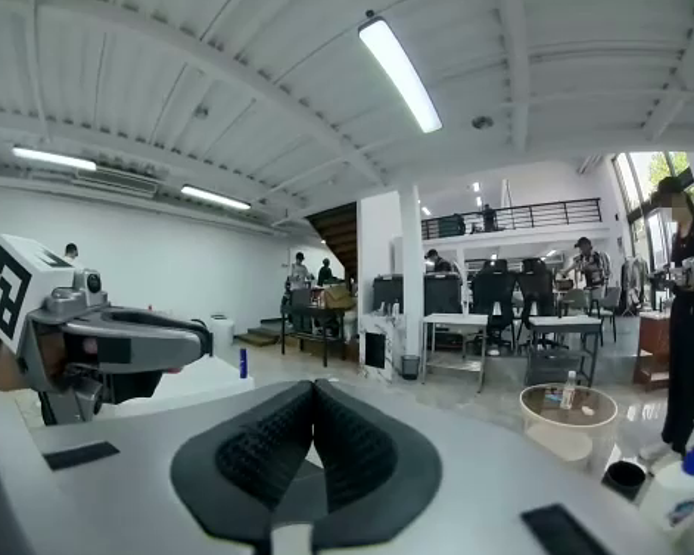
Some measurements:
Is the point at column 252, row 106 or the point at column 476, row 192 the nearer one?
point at column 252, row 106

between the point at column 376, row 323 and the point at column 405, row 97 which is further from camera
point at column 376, row 323

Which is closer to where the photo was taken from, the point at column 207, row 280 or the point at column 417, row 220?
point at column 417, row 220

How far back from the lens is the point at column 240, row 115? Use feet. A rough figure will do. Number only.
6

